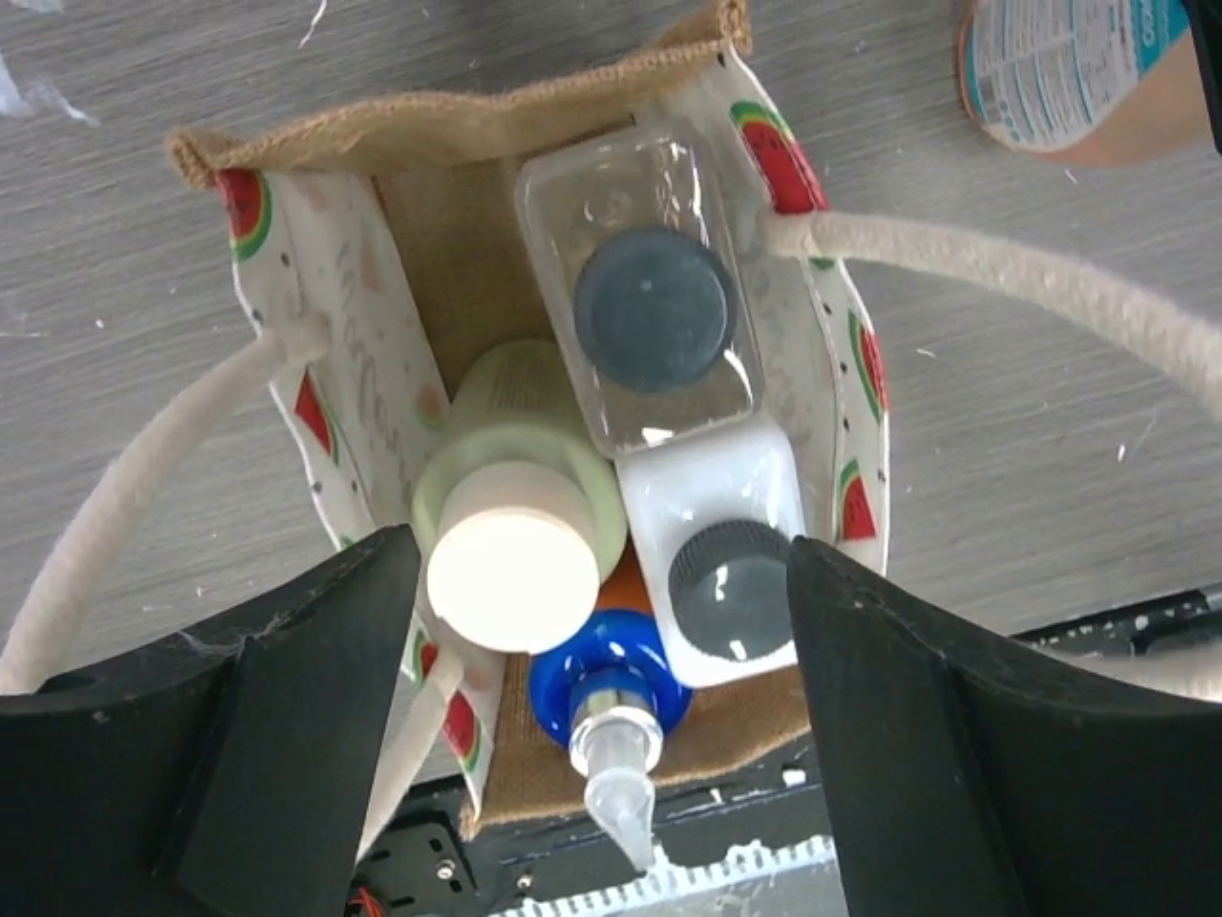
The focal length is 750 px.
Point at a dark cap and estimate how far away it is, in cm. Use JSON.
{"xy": [655, 300], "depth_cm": 15.6}
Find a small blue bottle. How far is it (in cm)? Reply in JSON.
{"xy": [608, 698], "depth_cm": 22.4}
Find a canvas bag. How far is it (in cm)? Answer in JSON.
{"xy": [388, 228], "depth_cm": 30.4}
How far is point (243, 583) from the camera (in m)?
0.375
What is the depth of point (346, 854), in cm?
11.2
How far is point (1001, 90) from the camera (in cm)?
26.6
